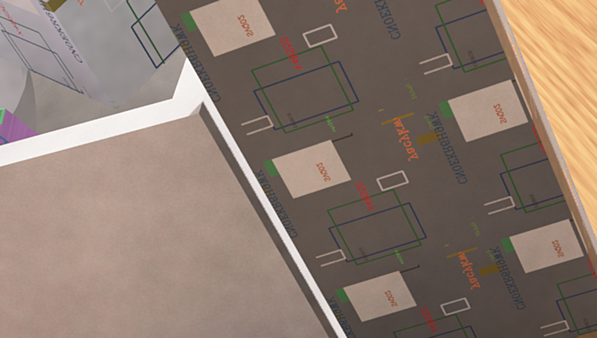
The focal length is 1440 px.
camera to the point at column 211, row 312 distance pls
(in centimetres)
50.6 centimeters

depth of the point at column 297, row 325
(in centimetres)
50.4 centimeters

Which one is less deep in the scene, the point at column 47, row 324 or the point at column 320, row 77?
the point at column 320, row 77

